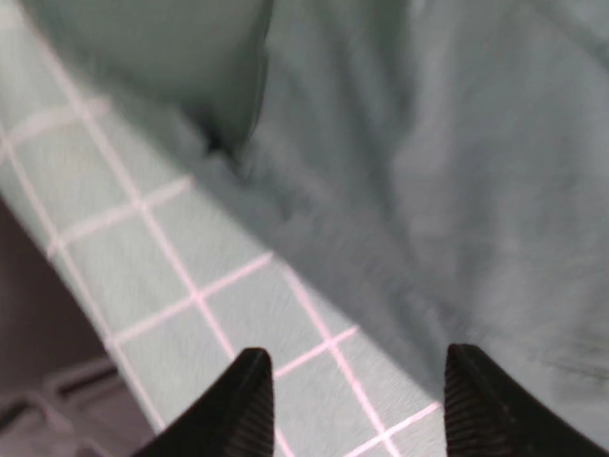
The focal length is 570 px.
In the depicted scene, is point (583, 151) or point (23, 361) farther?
point (23, 361)

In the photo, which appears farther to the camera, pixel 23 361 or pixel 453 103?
pixel 23 361

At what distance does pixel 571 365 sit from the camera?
0.841ft

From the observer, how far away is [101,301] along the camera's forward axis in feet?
0.86

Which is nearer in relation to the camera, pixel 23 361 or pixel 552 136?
pixel 552 136

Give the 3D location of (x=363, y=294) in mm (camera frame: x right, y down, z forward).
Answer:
(27, 30, 259)

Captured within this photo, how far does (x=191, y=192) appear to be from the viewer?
264 millimetres

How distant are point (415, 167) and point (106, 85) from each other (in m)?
0.14

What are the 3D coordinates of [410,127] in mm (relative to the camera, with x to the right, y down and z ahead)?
(49, -47, 264)

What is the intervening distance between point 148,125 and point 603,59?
21.5cm

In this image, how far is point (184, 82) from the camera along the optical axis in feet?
0.87

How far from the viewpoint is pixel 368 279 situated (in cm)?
25.9

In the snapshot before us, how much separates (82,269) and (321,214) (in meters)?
0.11

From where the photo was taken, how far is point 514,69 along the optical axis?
10.56 inches

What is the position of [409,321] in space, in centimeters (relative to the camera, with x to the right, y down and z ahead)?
(4.8, 4.2, 25.8)

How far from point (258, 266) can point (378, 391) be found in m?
0.08

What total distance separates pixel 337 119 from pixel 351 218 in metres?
0.05

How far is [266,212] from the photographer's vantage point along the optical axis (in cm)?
25.9

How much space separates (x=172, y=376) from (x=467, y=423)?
0.610ft

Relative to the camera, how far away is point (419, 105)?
0.868ft

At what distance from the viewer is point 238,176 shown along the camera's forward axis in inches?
10.18
